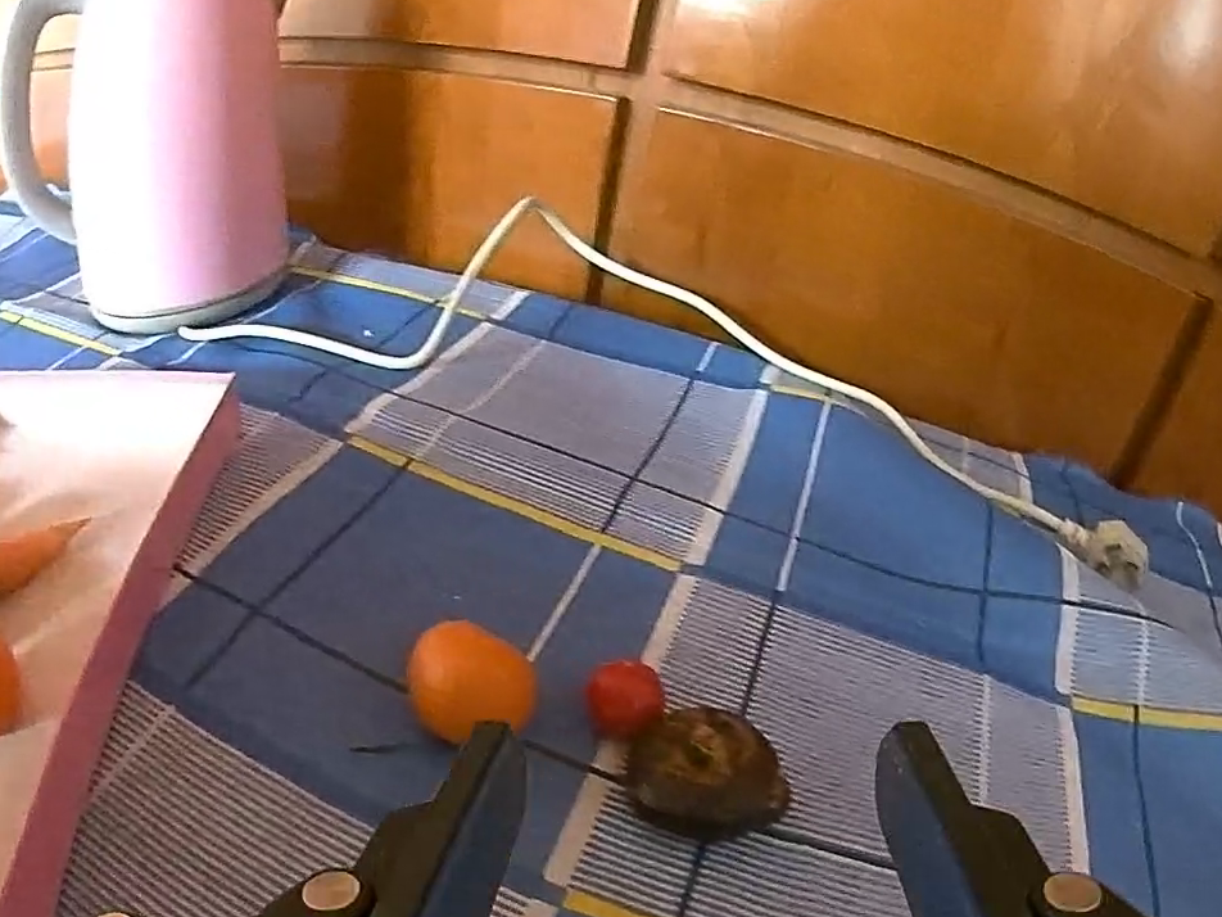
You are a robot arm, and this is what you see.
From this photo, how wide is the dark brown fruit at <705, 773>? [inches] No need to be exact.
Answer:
Approximately 2 in.
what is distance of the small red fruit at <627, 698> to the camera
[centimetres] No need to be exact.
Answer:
About 24 cm.
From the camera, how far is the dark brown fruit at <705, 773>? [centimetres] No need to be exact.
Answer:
The depth is 22 cm.
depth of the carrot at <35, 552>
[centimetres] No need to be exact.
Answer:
About 22 cm from the camera.
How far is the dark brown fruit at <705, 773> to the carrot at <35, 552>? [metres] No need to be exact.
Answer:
I'd say 0.26 m.
